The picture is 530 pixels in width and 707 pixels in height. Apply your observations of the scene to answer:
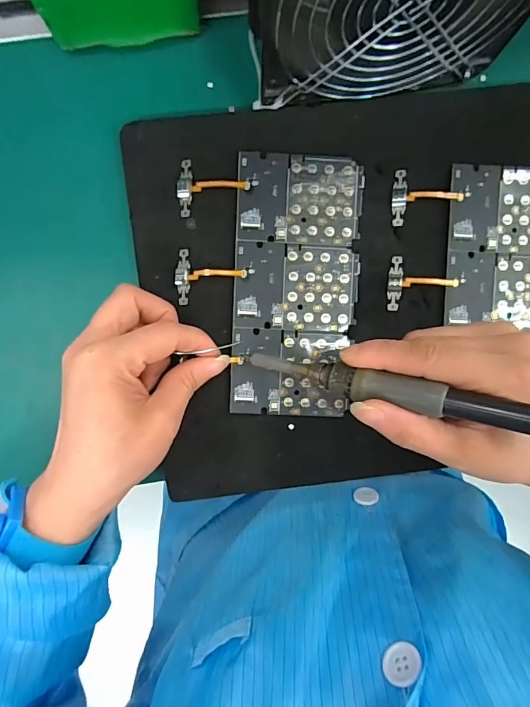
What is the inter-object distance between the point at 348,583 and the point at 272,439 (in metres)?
0.10

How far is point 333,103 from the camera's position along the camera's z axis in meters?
0.28

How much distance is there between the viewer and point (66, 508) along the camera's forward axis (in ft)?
0.69

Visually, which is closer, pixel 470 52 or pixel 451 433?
pixel 451 433

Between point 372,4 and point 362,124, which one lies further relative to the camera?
point 362,124

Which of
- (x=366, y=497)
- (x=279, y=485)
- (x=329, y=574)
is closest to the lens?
(x=329, y=574)

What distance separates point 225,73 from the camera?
0.937 ft

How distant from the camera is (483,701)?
0.564 ft

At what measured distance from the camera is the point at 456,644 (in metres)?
0.20

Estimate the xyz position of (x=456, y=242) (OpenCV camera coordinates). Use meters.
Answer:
(0.126, -0.072, 0.274)

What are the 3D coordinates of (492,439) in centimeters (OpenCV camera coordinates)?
(10.9, 4.1, 19.3)

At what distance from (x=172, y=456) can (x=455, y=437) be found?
17.5cm

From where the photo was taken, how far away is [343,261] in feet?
0.89

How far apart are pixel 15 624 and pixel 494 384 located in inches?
10.35

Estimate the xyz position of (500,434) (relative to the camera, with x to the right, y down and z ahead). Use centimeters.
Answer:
(11.3, 3.9, 19.2)

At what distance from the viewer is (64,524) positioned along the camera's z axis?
0.21m

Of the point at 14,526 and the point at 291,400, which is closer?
the point at 14,526

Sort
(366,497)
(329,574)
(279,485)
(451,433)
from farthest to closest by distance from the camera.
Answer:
(366,497) > (279,485) > (329,574) > (451,433)

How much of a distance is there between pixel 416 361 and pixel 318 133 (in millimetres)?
173

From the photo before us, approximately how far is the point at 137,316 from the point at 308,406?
0.396ft

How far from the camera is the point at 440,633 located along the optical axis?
0.20 metres

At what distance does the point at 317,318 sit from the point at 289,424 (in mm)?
73

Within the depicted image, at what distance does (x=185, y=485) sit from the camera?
0.890ft
